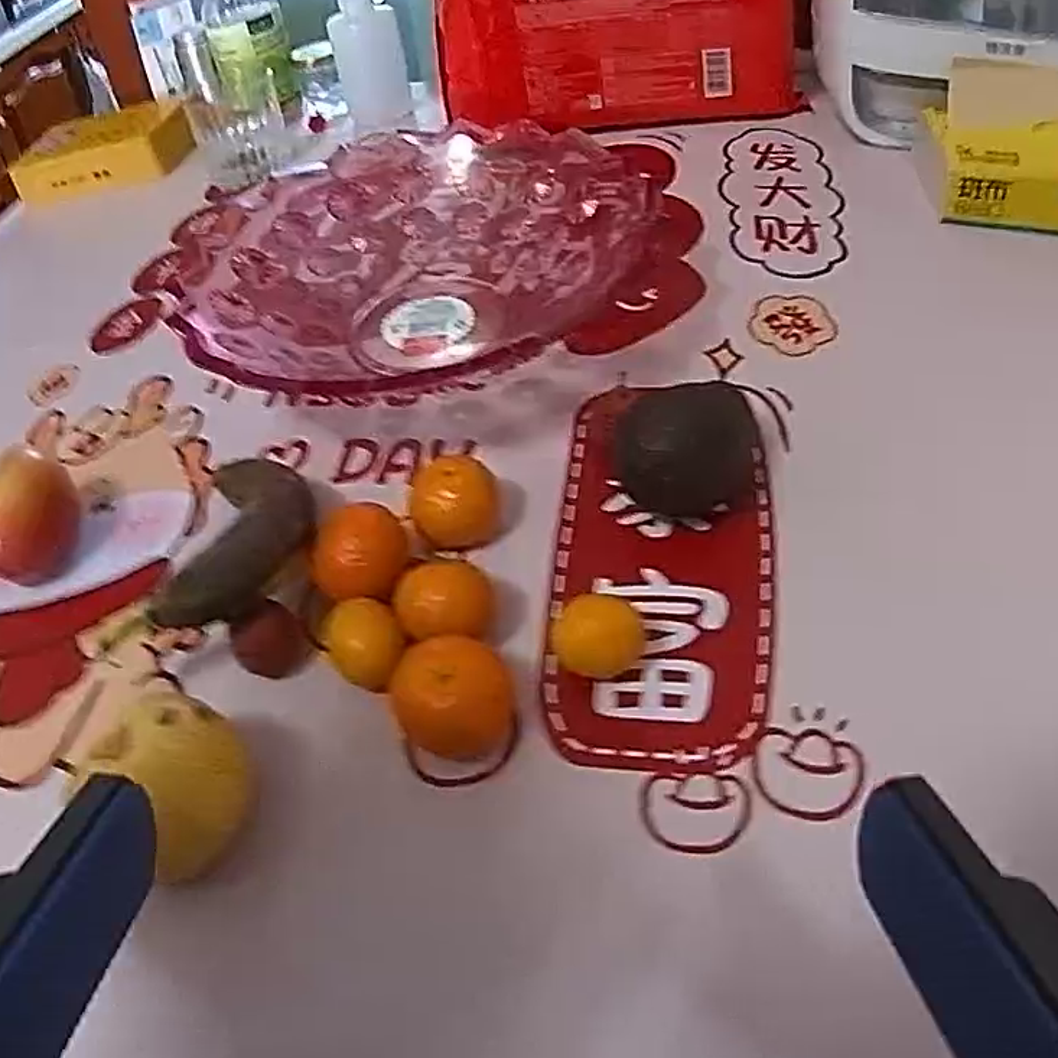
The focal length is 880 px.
Given the red package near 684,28, is the dark avocado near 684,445 down or up from it in the picture?
A. up B. down
B

Check this for me: is the dark avocado narrower than 2 in?
A. No B. Yes
A

Camera-relative depth: does the dark avocado move closer or farther to get to the yellow tissue box near 123,146?
A. closer B. farther
B

With respect to the red package, is the yellow tissue box near 123,146 on the right or the left as seen in the photo?
A. left B. right
A

Destination is the dark avocado. Moving the red package there: closer to the camera or farther from the camera?
A. farther B. closer
B

Does the yellow tissue box near 123,146 appear to the left or to the right of the dark avocado in the frame?
A. right B. left
B

To get to the yellow tissue box near 123,146, what vertical direction in the photo does the dark avocado need to move in?
A. down B. up
B

